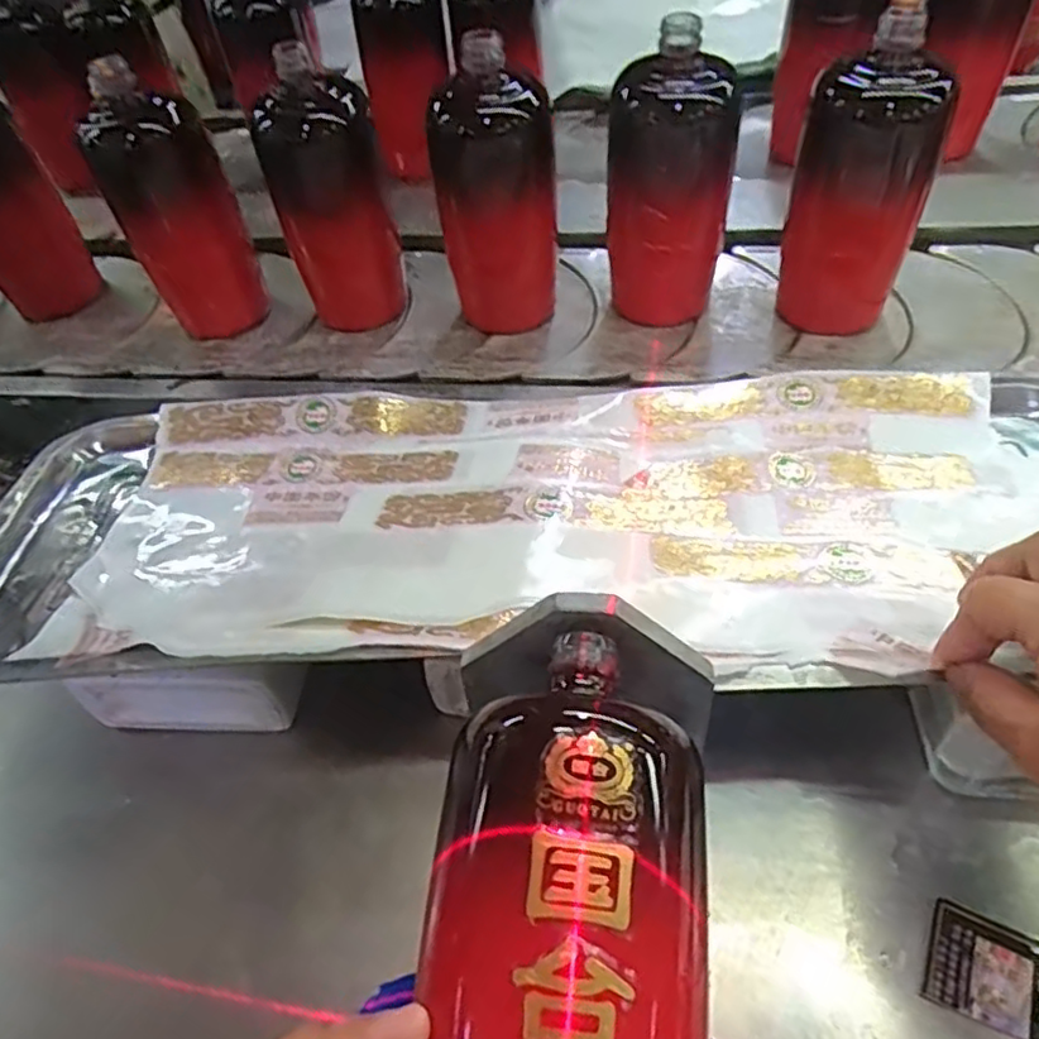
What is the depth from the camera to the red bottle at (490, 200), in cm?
51.8
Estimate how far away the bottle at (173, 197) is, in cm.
56.5
